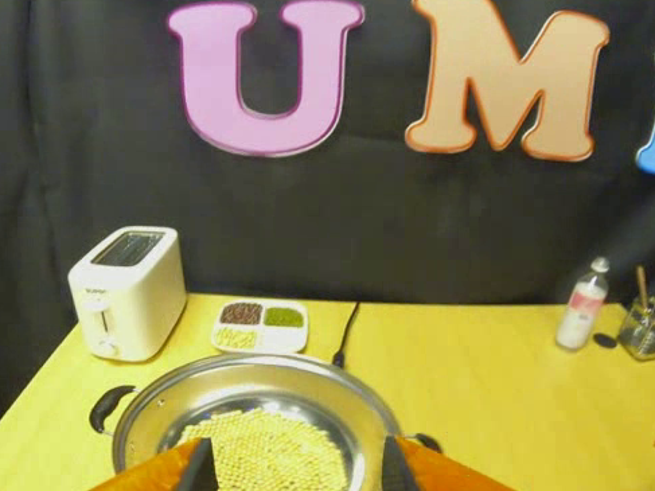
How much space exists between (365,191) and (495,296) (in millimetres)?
352

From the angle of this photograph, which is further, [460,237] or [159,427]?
[460,237]

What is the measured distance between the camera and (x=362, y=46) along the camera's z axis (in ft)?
1.94

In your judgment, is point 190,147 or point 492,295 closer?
point 190,147

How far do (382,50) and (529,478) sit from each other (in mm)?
695

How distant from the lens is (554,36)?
1.805ft

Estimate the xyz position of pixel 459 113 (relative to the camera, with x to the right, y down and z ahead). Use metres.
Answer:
(0.208, -0.234, 0.623)

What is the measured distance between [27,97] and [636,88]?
3.686 ft

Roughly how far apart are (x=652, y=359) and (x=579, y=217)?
1.154 ft

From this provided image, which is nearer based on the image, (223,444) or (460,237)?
(223,444)

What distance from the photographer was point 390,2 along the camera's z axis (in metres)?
0.55

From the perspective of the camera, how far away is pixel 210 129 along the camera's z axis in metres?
0.66

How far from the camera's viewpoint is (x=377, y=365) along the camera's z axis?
62.4cm

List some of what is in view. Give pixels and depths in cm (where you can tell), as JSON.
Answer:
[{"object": "glass holder", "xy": [644, 327]}, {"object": "black cord", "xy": [340, 351]}, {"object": "steel pot", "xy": [256, 464], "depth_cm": 37.6}, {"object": "small bottle", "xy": [583, 306], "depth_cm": 62.6}, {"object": "white toaster", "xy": [127, 291], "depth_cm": 52.7}, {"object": "divided bean dish", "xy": [260, 326], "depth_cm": 68.9}]

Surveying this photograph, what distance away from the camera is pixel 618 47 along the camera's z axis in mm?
550

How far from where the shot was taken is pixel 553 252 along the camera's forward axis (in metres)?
0.74

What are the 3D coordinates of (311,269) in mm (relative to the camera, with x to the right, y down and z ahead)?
(-29, 49, 772)

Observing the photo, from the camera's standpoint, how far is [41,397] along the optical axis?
1.539 ft
